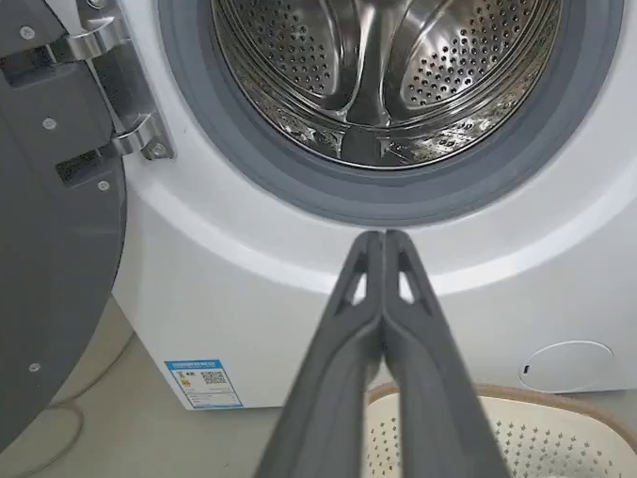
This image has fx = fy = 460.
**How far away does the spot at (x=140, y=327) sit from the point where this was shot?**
approx. 55 cm

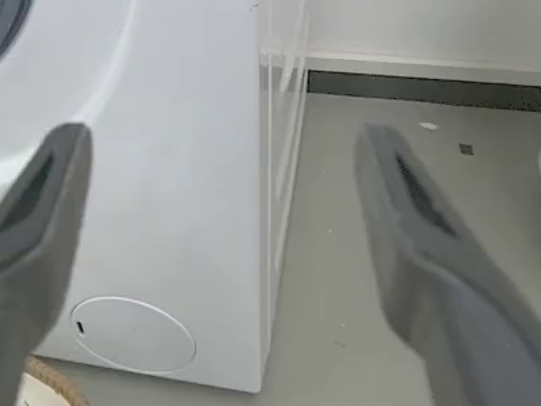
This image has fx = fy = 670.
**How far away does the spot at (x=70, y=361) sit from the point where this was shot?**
approx. 68 cm

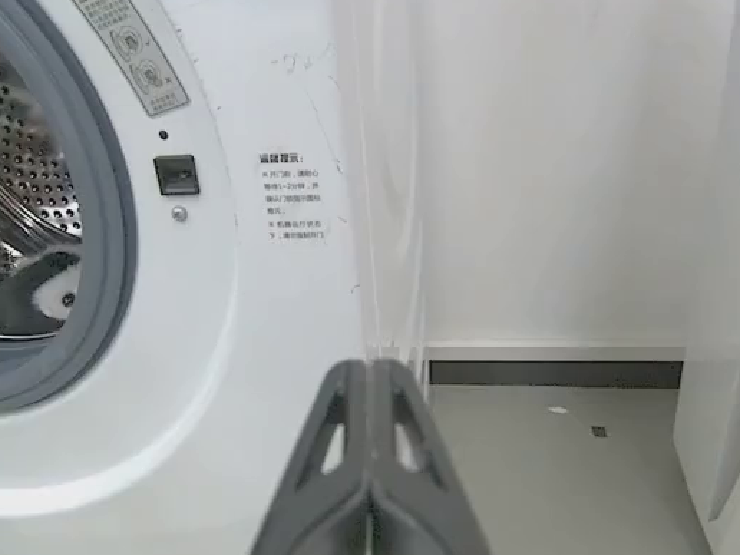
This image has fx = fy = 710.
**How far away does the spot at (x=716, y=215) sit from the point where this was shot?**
approx. 67 cm

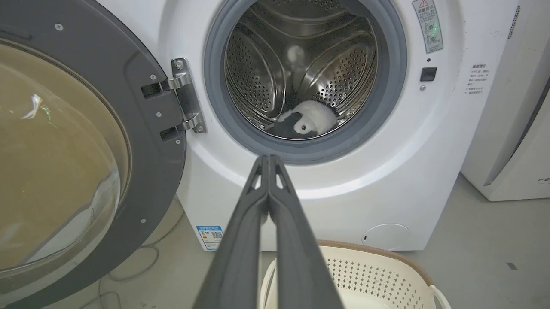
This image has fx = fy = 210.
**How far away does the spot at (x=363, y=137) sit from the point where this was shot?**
approx. 40 cm

